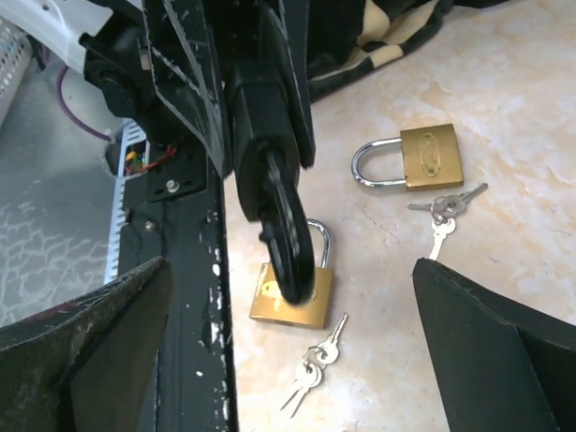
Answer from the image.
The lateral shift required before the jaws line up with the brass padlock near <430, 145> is 119 mm to the right.
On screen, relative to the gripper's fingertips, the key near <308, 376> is lower.
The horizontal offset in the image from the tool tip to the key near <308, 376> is 5 mm to the right.
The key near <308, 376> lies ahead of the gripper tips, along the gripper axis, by 25 mm.
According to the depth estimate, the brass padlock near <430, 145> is 378 mm from the camera.
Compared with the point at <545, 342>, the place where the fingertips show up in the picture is higher.
